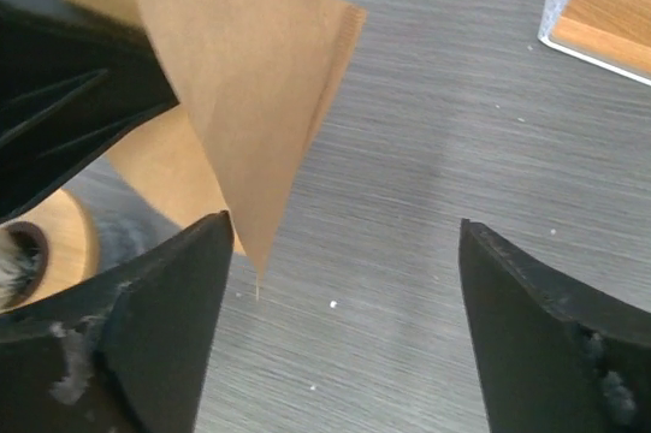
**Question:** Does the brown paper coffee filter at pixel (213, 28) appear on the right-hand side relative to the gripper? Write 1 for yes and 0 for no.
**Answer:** 0

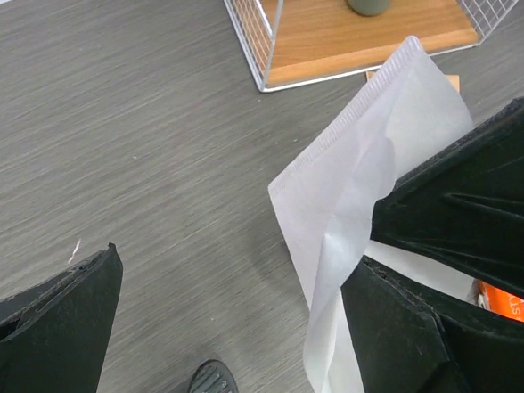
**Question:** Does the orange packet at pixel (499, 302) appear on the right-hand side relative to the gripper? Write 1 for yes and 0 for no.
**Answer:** 1

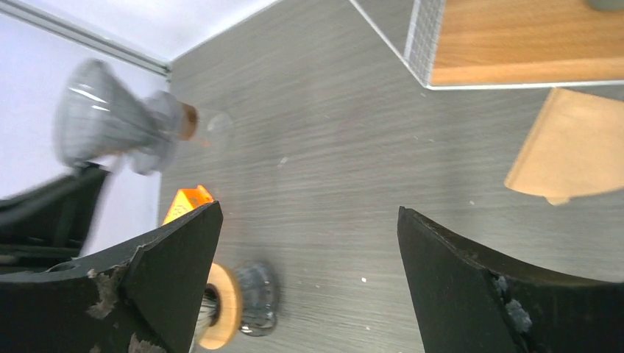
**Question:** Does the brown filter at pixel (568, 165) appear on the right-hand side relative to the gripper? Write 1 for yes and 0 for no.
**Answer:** 1

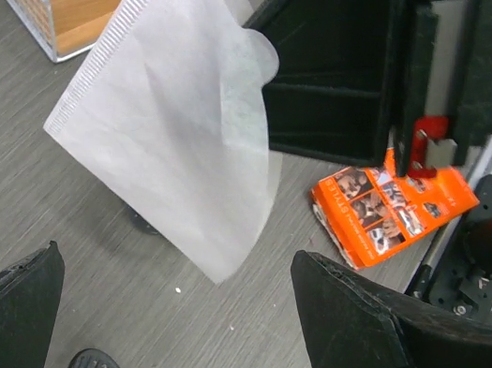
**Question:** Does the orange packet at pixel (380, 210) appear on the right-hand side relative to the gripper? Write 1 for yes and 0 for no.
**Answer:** 1

